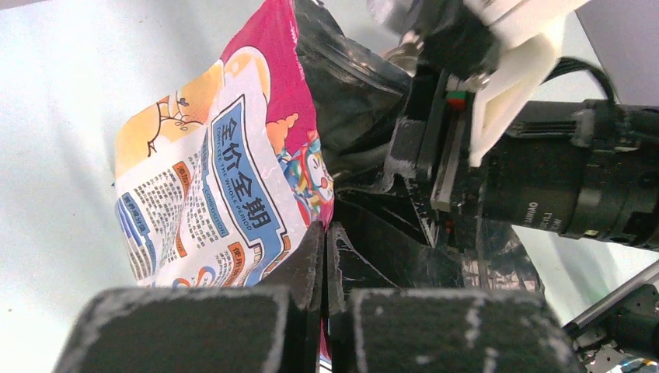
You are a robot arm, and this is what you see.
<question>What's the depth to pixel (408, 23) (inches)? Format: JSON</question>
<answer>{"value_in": 3.2}</answer>
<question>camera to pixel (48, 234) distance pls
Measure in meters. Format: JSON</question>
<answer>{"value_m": 0.378}</answer>
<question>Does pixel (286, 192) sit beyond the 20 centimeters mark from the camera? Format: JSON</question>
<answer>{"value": false}</answer>
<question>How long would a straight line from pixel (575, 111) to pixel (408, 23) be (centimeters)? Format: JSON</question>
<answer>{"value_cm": 9.1}</answer>
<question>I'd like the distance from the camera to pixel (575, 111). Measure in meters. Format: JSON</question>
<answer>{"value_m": 0.130}</answer>
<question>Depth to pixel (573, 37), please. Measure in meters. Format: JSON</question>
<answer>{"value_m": 0.612}</answer>
